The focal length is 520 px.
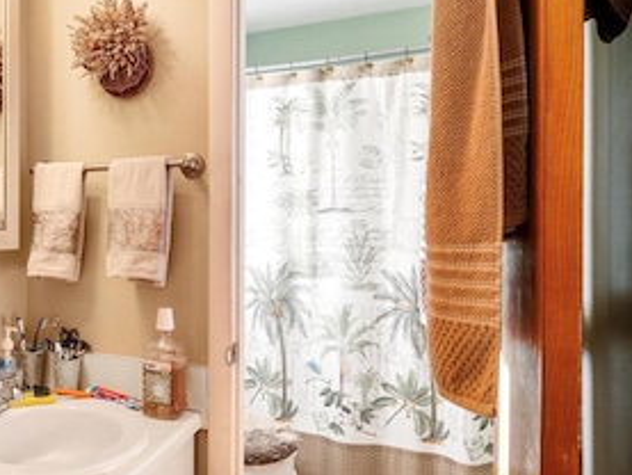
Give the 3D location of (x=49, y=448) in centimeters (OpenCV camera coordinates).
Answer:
(-64, 51, 113)

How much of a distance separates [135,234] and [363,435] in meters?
1.63

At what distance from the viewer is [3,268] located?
1.25 metres

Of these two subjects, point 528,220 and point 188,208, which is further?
point 188,208

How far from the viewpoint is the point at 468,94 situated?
0.68 metres

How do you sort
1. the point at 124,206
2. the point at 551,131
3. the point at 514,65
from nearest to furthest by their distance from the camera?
the point at 551,131 < the point at 514,65 < the point at 124,206

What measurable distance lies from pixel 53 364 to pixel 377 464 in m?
1.62

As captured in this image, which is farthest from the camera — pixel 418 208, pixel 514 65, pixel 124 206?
pixel 418 208

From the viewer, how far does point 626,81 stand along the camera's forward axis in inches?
34.6

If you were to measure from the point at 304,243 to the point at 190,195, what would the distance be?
4.01 ft

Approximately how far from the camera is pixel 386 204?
2430mm

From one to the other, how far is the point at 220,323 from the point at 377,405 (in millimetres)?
1378

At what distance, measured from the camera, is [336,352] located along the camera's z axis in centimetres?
245

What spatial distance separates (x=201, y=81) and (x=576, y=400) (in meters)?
1.00

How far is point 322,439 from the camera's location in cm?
247

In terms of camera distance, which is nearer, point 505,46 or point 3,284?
point 505,46

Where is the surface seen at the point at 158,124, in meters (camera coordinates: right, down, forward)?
(-0.41, -0.29, 1.26)

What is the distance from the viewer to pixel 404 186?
241cm

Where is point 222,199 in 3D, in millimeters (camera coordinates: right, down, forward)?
(-237, -91, 1231)

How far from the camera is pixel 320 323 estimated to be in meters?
2.46

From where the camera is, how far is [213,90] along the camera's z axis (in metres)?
1.22

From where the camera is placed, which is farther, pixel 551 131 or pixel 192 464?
pixel 192 464

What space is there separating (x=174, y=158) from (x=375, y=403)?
1.60m
